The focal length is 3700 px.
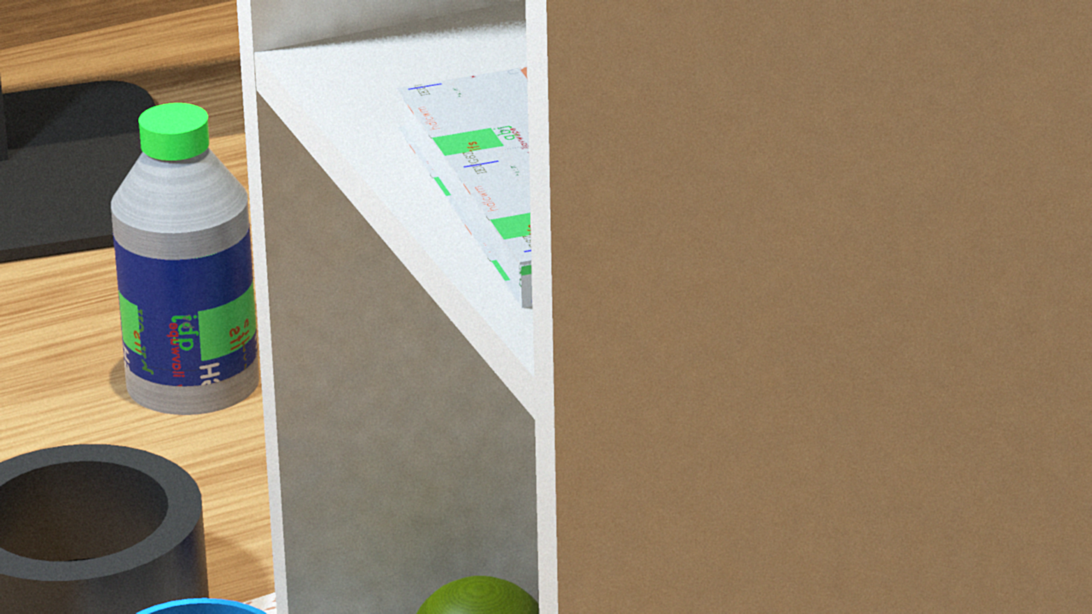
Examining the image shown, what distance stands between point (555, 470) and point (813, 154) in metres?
0.123

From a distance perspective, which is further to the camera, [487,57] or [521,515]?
[521,515]

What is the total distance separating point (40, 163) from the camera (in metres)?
1.856

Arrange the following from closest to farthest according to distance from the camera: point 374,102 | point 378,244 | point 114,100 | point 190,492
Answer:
point 374,102 < point 378,244 < point 190,492 < point 114,100

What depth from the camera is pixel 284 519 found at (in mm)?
1419

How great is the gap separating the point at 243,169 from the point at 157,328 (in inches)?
9.61

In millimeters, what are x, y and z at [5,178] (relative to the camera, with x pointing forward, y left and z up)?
(1842, 269, 64)

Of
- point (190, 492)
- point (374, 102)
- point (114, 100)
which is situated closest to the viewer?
point (374, 102)

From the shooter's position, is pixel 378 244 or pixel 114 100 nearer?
pixel 378 244

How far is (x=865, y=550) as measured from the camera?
3.876ft

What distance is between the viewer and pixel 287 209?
1356 mm

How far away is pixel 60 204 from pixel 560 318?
30.19 inches

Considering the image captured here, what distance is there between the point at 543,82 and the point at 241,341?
61.9 cm

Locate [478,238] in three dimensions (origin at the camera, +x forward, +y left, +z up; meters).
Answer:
(1.194, 0.022, 0.022)

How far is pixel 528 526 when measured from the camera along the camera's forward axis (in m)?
1.468

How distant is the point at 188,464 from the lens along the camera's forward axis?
1.622m

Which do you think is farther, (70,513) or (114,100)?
(114,100)

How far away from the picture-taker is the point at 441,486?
1442mm

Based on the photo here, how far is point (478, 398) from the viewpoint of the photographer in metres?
1.430

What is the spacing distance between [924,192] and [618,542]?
143 millimetres

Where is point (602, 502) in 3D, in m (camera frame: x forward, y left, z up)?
(1.129, -0.017, -0.060)

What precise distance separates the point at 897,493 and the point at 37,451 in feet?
1.591

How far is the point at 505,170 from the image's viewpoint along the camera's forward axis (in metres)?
1.202
